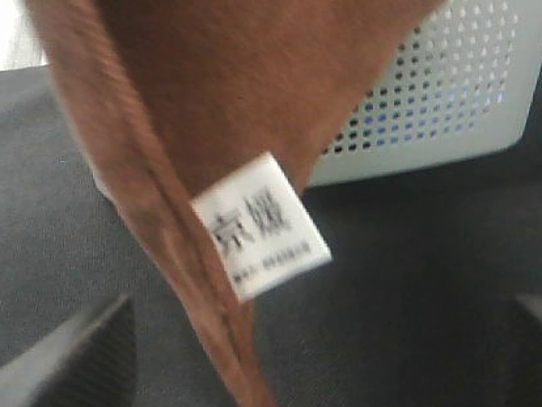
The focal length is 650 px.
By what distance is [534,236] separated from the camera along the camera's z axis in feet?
1.300

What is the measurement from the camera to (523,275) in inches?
14.66

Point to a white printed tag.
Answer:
(261, 225)

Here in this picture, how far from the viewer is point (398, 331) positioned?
1.140 feet

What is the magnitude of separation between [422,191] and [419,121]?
0.050 m

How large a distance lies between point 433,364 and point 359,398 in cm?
4.3

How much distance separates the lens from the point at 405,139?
0.427 metres

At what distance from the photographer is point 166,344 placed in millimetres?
352

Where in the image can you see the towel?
(253, 13)

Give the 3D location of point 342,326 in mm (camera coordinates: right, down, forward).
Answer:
(38, 66, 353)

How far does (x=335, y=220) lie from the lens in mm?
420

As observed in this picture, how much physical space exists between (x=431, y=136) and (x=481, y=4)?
0.306 feet

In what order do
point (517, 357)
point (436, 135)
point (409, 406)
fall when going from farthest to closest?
point (436, 135) → point (409, 406) → point (517, 357)

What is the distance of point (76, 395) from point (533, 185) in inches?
15.69

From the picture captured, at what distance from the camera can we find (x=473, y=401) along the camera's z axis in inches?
12.29

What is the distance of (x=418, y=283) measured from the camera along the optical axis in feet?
1.224

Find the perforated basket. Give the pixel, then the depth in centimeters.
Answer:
[475, 77], 40.8 centimeters

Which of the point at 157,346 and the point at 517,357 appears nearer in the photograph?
the point at 517,357

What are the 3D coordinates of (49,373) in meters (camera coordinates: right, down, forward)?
(-0.029, 0.022, 0.090)

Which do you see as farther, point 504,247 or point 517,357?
point 504,247
